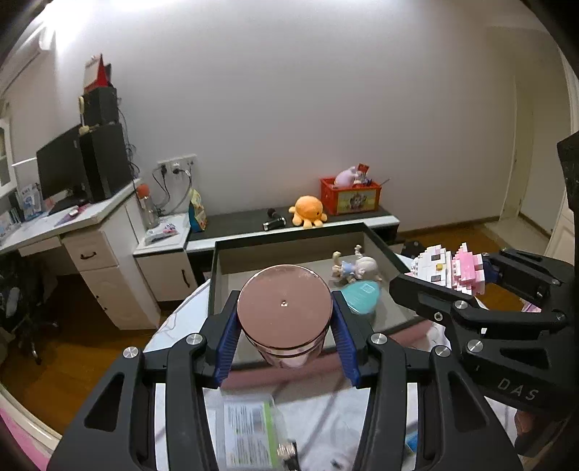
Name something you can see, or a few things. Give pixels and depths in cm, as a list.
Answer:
- open grey box [289, 249]: 39.5 cm
- teal oval case [362, 295]: 27.8 cm
- rose-gold jar [284, 308]: 9.6 cm

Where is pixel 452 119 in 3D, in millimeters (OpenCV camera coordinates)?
(1402, -991, 1248)

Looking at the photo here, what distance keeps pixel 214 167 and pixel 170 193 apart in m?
0.309

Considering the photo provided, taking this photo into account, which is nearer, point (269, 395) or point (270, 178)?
point (269, 395)

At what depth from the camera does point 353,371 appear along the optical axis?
0.218 feet

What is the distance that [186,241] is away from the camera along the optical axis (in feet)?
3.433

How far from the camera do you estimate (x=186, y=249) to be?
3.313 ft

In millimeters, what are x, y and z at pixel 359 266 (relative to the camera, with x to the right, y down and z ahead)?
(116, 43, 329)

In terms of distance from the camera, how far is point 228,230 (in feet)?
3.759

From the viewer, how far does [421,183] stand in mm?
1500

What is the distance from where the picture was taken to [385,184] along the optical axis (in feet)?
4.756

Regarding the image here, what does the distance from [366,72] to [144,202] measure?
153.7cm

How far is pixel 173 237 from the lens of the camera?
1035mm

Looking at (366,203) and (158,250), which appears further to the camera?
(366,203)

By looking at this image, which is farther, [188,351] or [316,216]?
[316,216]

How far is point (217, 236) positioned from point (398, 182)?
4.290 ft

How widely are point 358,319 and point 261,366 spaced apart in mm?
143

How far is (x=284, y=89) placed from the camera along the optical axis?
1036 millimetres
